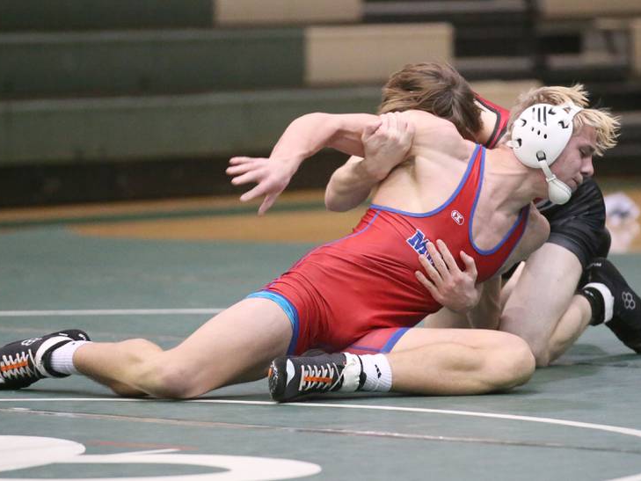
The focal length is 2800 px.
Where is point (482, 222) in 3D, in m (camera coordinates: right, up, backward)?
(0.37, 0.04, -6.49)

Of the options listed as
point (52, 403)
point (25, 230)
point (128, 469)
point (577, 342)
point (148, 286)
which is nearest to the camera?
point (128, 469)

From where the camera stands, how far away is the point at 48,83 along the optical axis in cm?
1761

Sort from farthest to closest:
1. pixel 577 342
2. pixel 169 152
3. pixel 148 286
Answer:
pixel 169 152 → pixel 148 286 → pixel 577 342

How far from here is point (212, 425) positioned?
5.55m

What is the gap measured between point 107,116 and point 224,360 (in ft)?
38.4

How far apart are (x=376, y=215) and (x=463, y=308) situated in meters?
0.32

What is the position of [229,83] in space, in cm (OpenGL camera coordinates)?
(-60, 105, -1869)

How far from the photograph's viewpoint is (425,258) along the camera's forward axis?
20.8 ft

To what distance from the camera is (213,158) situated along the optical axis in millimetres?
18751

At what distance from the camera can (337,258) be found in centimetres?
640

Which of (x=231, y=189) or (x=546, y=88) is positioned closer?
(x=546, y=88)

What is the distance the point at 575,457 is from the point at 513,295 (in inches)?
90.9

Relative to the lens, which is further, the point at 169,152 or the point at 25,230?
the point at 169,152

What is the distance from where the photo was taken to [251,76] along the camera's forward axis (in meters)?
18.8

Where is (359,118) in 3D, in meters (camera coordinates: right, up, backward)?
(0.09, 0.27, -6.30)

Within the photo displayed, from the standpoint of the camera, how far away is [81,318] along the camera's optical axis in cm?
884

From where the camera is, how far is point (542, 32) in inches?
830

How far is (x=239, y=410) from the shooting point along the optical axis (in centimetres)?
590

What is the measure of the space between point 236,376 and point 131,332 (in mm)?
2139

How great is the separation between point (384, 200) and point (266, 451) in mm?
1647

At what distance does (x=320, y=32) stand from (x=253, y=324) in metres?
12.9

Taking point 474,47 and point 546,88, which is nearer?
point 546,88
